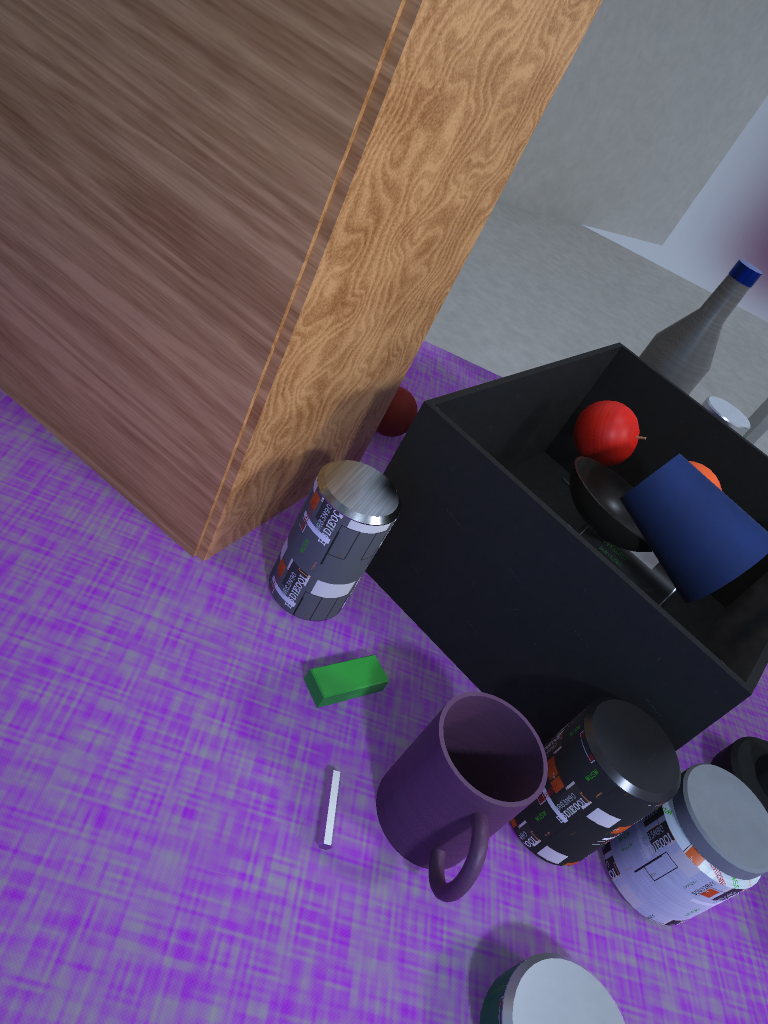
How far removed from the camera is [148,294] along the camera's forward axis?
48.3cm

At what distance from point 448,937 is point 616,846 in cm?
14.8

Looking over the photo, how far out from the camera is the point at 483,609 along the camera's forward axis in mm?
570

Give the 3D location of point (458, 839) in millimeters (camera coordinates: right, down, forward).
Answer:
(46, 201, 439)

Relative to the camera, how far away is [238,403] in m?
0.48

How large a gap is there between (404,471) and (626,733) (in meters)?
0.25

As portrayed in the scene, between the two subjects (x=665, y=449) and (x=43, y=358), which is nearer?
(x=43, y=358)

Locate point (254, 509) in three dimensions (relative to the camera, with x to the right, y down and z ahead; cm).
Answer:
(-10.6, -0.2, 58.8)

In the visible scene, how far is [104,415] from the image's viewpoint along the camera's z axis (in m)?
0.56

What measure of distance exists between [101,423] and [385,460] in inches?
12.18

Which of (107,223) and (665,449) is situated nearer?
(107,223)

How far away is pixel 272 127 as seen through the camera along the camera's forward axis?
388 mm

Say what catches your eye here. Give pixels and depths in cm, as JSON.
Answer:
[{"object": "can", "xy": [598, 782], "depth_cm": 45.0}, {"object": "block", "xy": [345, 680], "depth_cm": 52.7}]

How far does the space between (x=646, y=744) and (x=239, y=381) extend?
359 millimetres

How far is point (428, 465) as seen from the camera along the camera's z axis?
0.56 m

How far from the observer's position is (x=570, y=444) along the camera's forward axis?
91.0cm

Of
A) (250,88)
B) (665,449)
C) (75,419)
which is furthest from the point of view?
(665,449)

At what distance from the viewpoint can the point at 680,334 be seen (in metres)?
0.83
